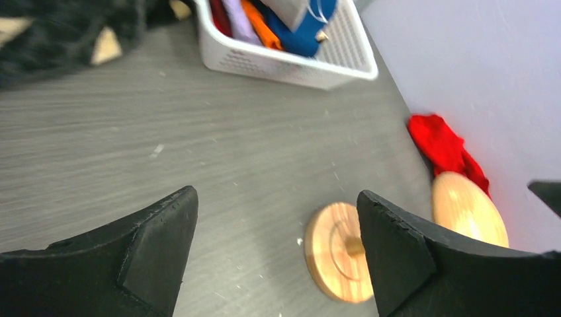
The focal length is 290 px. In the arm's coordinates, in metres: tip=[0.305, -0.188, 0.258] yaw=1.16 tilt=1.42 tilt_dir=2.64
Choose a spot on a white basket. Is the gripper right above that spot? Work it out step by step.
White basket: pixel (293, 70)
Going straight down, the gripper lands at: (170, 263)
Offset right in the picture ≈ 0.130 m
Offset up in the picture ≈ 0.316 m
Picture right, in the arm's axes = (cos(yaw), sin(yaw)) = (cos(1.16), sin(1.16)) = (0.399, 0.917)
Picture up, in the arm's axes = (-sin(yaw), cos(yaw)) = (-0.917, 0.399)
Move = offset right * picture right + offset up * picture up = 0.130 * (0.399, 0.917) + 0.316 * (-0.917, 0.399) = (-0.238, 0.245) m
Goal = tip + move = (0.305, -0.188) + (-0.238, 0.245) = (0.067, 0.057) m
Distance to move = sqrt((-0.238)^2 + 0.245^2) = 0.342 m
Lined up (within 0.02 m)? 0.342 >= 0.02, so no
